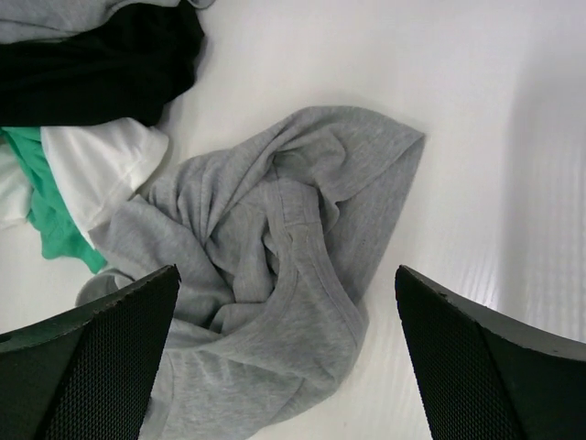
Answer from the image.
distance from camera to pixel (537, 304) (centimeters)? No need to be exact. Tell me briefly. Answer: 24 centimetres, roughly.
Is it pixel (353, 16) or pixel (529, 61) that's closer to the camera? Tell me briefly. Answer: Pretty sure it's pixel (529, 61).
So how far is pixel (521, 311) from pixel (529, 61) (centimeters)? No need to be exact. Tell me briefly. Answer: My estimate is 18 centimetres.
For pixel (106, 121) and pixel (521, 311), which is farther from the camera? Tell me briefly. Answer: Pixel (106, 121) is the farther one.
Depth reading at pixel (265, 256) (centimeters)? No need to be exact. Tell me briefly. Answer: It's about 29 centimetres away.
